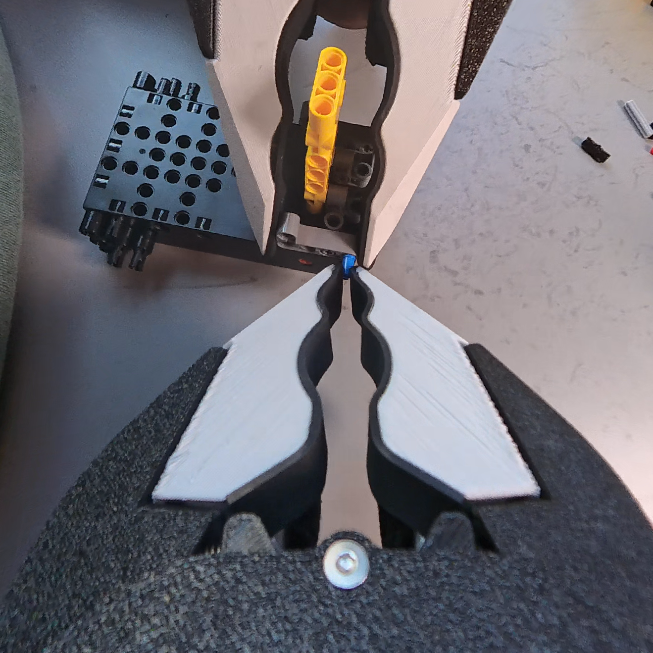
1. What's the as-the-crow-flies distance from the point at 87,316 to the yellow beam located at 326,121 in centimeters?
12.4cm
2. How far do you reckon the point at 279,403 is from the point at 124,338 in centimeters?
11.3cm
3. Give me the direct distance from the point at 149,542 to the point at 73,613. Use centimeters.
1.1cm
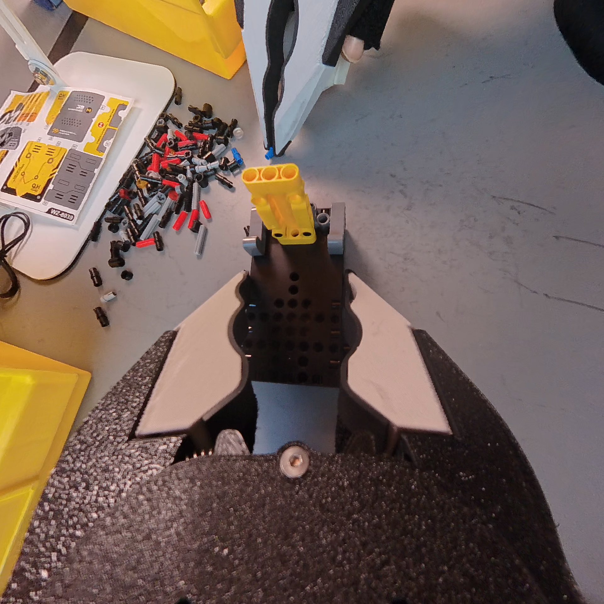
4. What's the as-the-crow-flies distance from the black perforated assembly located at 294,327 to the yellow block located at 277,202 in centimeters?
6.3cm
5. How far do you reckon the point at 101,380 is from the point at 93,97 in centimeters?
25.8cm
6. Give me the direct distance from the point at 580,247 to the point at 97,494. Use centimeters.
23.4cm
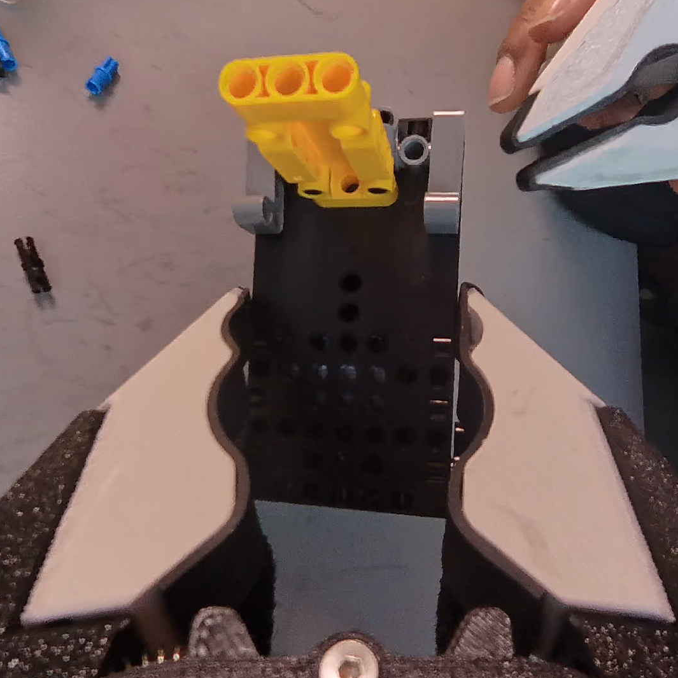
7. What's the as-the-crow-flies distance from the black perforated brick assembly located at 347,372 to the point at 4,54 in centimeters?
14.5cm
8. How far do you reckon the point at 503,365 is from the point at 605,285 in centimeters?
23.5cm
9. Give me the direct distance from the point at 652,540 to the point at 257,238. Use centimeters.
11.3cm
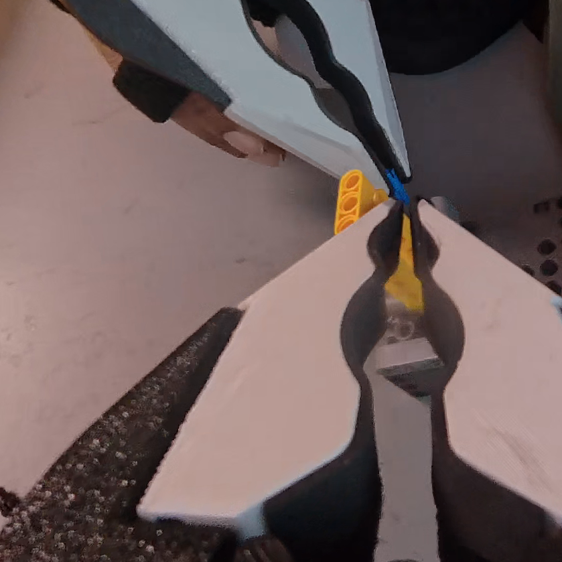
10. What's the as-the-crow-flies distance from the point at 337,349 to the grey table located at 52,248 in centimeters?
19.3cm
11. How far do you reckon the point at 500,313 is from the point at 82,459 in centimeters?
6.6cm
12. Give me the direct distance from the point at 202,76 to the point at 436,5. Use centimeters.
17.8cm
